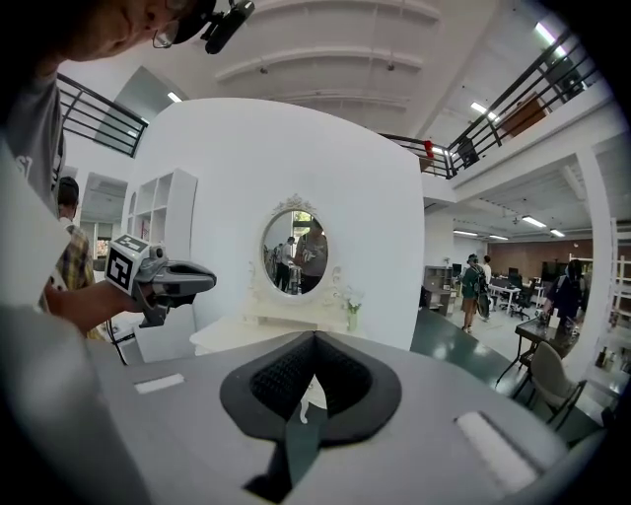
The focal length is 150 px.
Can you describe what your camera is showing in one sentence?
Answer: I see a bright, open indoor space with a white curved wall and an ornate oval mirror ahead, a person close by on the left, and an office-like area with people on the right.
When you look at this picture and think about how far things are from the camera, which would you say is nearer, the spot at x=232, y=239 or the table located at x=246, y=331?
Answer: The table located at x=246, y=331
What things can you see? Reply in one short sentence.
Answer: I can see a mirror, a white shelf unit, a small vase with flowers, tables, a chair, railings and several people.
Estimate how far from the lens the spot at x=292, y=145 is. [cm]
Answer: 95.7 centimeters
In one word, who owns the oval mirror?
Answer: Unknown
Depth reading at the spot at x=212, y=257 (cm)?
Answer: 105.0 centimeters
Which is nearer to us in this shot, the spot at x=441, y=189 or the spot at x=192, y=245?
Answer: The spot at x=192, y=245
